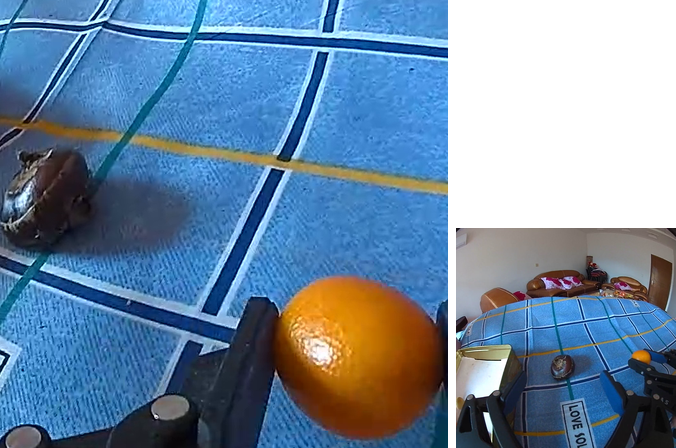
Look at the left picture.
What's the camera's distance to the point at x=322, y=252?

17.3 cm

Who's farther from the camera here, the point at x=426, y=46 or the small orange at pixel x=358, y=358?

the point at x=426, y=46

